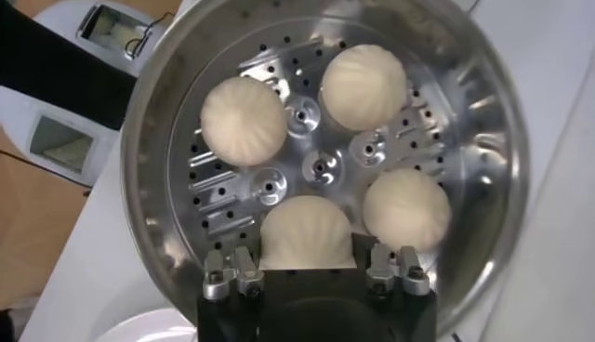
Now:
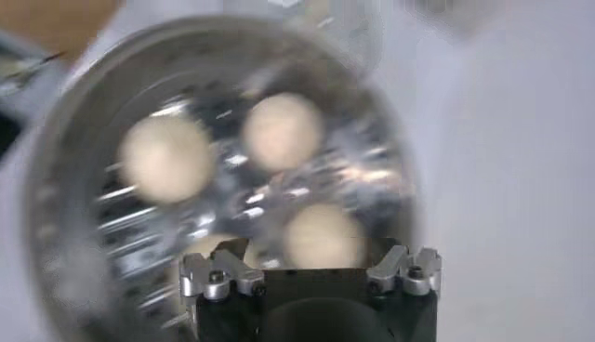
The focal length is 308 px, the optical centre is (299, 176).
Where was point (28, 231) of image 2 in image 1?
[132, 194]
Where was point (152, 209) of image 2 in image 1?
[233, 171]
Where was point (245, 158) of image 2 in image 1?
[324, 117]
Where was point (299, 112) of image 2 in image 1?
[382, 66]
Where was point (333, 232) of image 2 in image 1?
[415, 202]
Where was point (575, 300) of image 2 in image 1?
out of view
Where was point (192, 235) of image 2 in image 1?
[271, 196]
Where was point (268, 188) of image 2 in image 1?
[348, 150]
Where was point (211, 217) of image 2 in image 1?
[286, 182]
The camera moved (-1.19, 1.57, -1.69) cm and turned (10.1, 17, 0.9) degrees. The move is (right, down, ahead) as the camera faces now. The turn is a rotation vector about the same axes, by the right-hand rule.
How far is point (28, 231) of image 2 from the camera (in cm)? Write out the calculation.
In image 1: (132, 194)
Lens distortion: small
With the camera's turn undone = (132, 194) rotated by (-10.1, -17, -0.9) degrees = (-22, 266)
Parallax in x = -22 - 28 = -50 px
Pixels from centre = -22 - 299 = -321 px
Depth = (focal length * move right - pixels from centre * move ahead) / parallax = (308 * (-1.19) - (-321) * (-1.69)) / (-50) = (-366.52 - 542.49) / (-50) = -909.01 / (-50) = 18.2 cm
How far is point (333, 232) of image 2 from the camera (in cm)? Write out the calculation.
In image 1: (415, 202)
Lens distortion: small
With the camera's turn undone = (415, 202) rotated by (-10.1, -17, -0.9) degrees = (321, 254)
Parallax in y = 254 - 232 = 22 px
Pixels from centre = 254 - 176 = 78 px
Depth = (focal length * move down - pixels from centre * move ahead) / parallax = (308 * 1.57 - 78 * (-1.69)) / 22 = (483.56 - (-131.82)) / 22 = 615.38 / 22 = 28.0 cm
